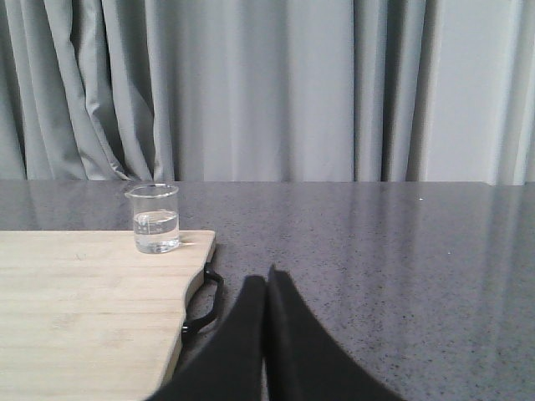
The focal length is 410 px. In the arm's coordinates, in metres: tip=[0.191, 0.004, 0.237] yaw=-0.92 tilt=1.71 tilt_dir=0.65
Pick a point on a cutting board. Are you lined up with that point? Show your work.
Cutting board: at (94, 307)
Where the gripper would land if it went straight down: below the image
Error right in the image ≈ -0.136 m
Error up in the image ≈ 0.179 m
Image right, in the arm's axes = (cos(yaw), sin(yaw)) = (cos(-0.92), sin(-0.92)) = (0.606, -0.796)
Image up, in the arm's axes = (-sin(yaw), cos(yaw)) = (0.796, 0.606)
Move = error right × image right + error up × image up = -0.136 × (0.606, -0.796) + 0.179 × (0.796, 0.606) = (0.060, 0.217) m
Target = tip + move = (0.191, 0.004) + (0.060, 0.217) = (0.251, 0.221) m
Length of the move = √(0.060² + 0.217²) = 0.225 m
Lined up (within 0.02 m)? 0.225 ≥ 0.02, so no
